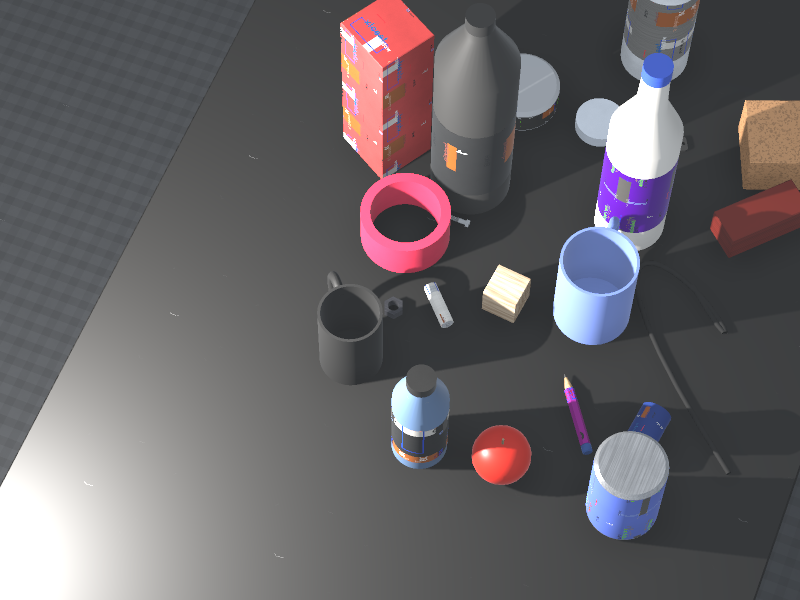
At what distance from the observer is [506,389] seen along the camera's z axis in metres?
2.385

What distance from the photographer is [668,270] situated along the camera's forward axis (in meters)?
2.448

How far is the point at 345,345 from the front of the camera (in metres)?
2.306

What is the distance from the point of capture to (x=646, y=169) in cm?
231.5

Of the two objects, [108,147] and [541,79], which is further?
[108,147]

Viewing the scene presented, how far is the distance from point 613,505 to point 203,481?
0.423 metres

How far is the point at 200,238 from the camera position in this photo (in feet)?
8.099

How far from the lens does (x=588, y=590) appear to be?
7.479 feet

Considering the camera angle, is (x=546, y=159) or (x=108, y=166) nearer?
(x=546, y=159)

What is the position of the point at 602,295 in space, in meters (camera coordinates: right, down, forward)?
(0.206, -0.005, 2.315)

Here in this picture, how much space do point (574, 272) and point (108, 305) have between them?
1.636ft

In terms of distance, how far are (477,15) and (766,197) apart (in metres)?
0.423

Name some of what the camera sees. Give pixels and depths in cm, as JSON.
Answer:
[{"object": "box", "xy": [387, 85], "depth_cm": 234.5}, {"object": "battery", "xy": [438, 305], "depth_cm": 241.6}]

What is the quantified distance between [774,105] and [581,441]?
44.5cm

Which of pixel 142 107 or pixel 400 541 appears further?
pixel 142 107

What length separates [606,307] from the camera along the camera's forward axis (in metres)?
2.337

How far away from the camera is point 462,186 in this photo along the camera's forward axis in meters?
2.435

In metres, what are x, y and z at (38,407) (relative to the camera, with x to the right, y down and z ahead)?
(-0.495, 0.147, 3.117)
